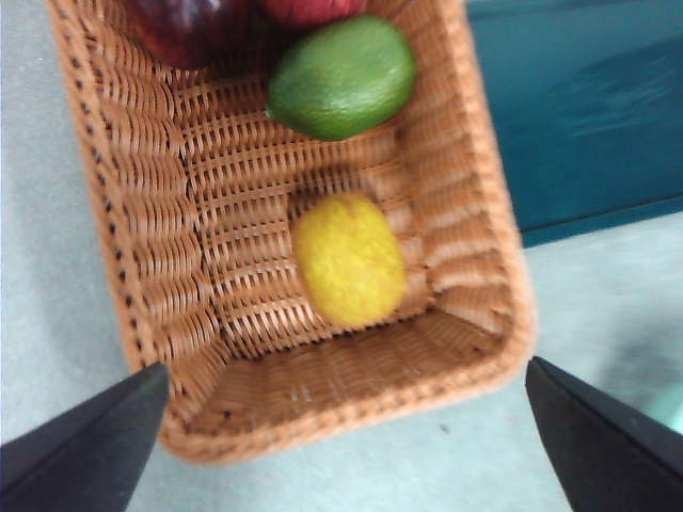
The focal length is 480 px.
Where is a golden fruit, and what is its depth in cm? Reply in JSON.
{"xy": [348, 260], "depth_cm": 23.9}
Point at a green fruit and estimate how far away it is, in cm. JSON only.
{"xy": [342, 78], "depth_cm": 24.1}
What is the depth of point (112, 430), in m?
0.10
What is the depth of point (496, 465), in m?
0.30
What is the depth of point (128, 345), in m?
0.22
